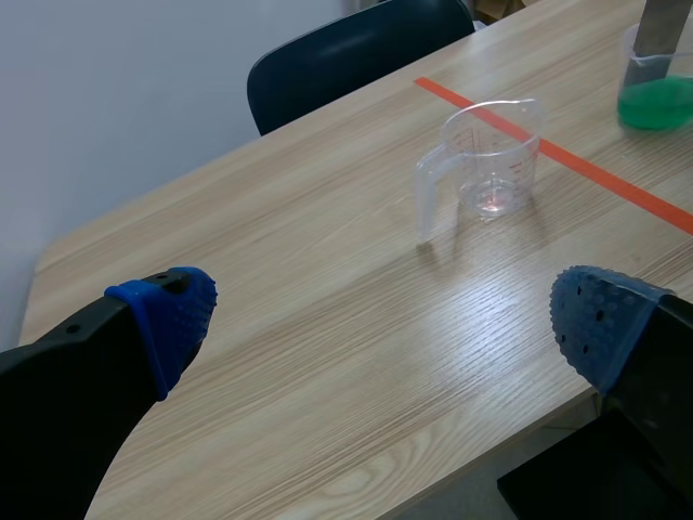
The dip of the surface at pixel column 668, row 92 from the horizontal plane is 88°.
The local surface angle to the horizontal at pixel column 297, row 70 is 57°.
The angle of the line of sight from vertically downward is 47°.
